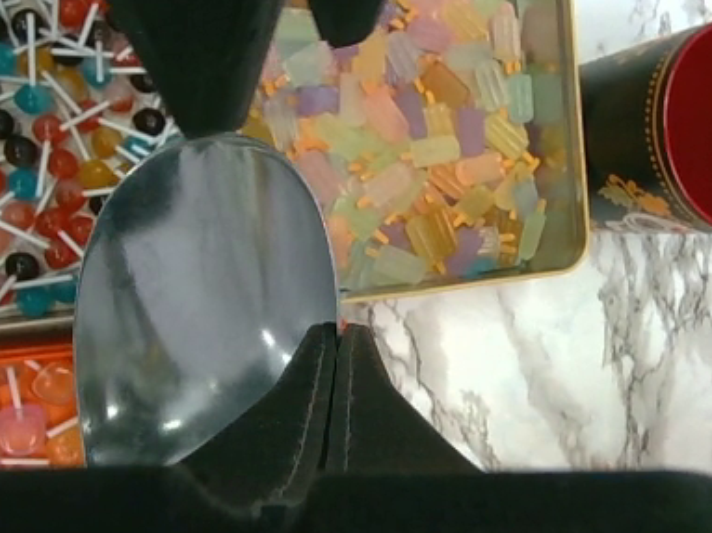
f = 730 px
What's the camera's distance to point 281,351? Round it. Tell me briefly. -> It's 6 inches away.
Going by depth from the camera, is point 276,214 the nearer one relative to point 69,532? -> no
If you measured from the camera, would point 116,305 or point 437,370 be closer? Tell me briefly. -> I'd say point 116,305.
how much further back is point 86,221 compared to point 363,392
Round it. Tell me briefly. -> 9 inches, approximately.
Compute the norm of the vector from point 437,370 to point 69,532. Round it. Tell me briefly. -> Around 15 inches.
